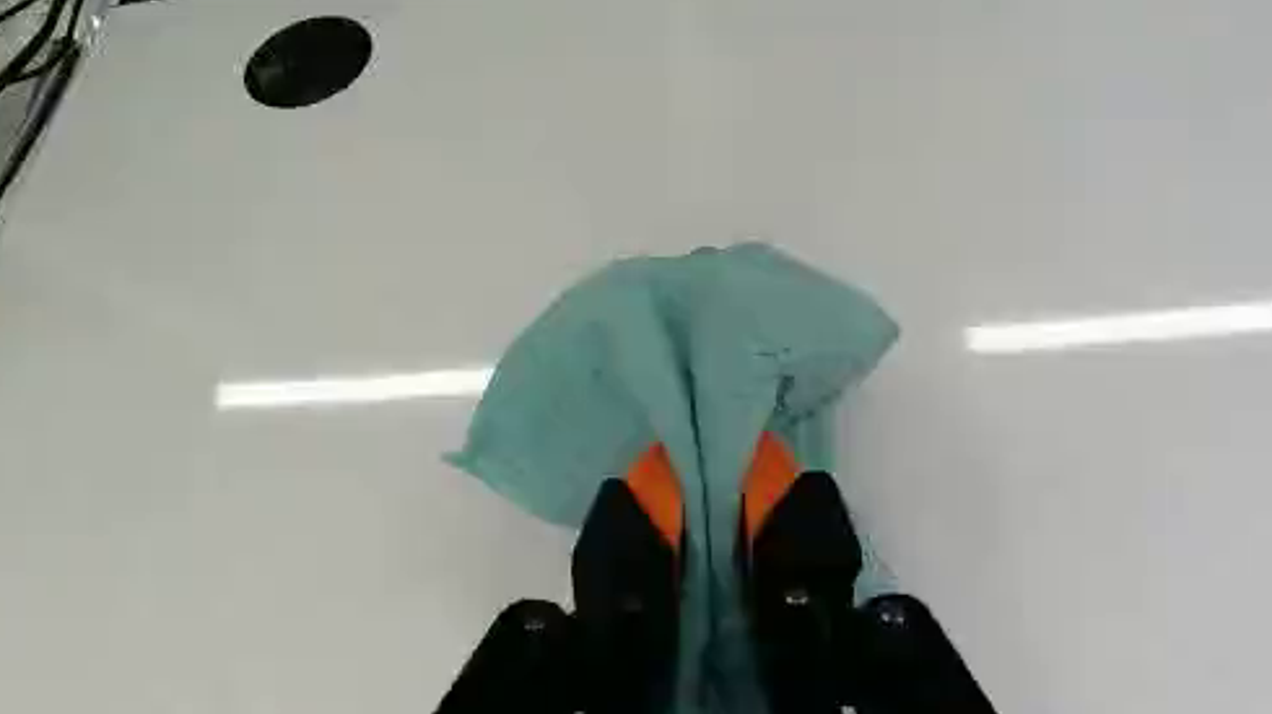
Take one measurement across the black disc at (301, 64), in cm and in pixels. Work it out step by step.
True size ≈ 8.8 cm
Opposite edges: (251, 90), (367, 32)
Size in the image = √((367 − 251)² + (90 − 32)²) = 130 px
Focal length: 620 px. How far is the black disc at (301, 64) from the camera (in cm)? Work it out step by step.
Distance from the camera = focal length × true size / size in the image = 620 × 8.8 / 130 = 42.0 cm
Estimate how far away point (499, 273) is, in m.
0.345
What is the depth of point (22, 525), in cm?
28.4
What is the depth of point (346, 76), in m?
0.423
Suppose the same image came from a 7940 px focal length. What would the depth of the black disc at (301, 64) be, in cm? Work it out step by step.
Distance from the camera = focal length × true size / size in the image = 7940 × 8.8 / 130 = 537.5 cm
